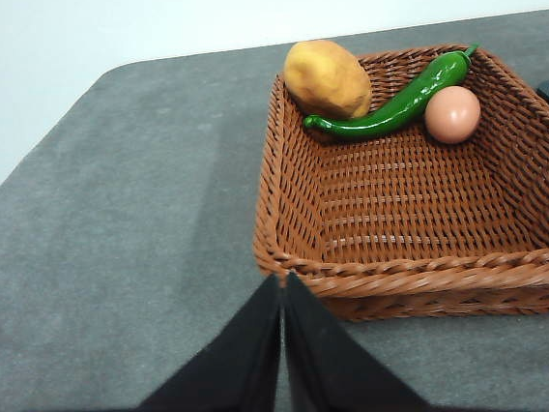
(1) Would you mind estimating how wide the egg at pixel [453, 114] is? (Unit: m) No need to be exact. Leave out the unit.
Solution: 0.04
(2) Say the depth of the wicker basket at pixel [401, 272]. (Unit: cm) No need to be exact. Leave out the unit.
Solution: 20
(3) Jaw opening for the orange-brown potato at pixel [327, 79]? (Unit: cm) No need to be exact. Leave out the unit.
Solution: 7
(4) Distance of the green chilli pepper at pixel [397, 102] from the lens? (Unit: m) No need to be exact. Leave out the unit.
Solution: 0.39
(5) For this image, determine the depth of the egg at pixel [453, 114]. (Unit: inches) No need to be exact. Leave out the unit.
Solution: 14
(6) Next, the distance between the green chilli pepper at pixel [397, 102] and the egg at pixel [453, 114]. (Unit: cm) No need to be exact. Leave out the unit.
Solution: 6
